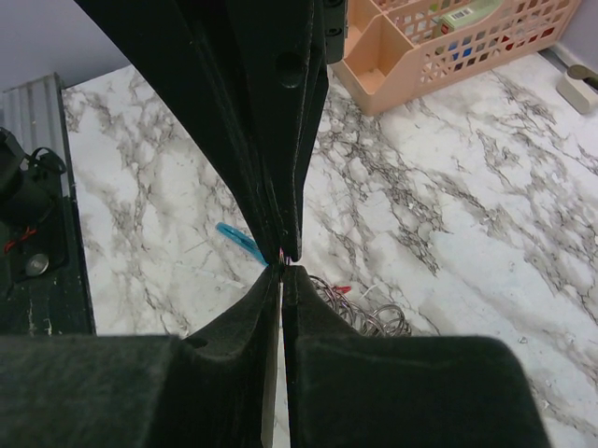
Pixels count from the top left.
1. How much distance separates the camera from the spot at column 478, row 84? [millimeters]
529
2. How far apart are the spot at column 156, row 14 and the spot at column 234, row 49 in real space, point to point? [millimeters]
20
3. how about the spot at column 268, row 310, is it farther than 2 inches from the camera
yes
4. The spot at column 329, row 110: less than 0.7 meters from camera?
yes
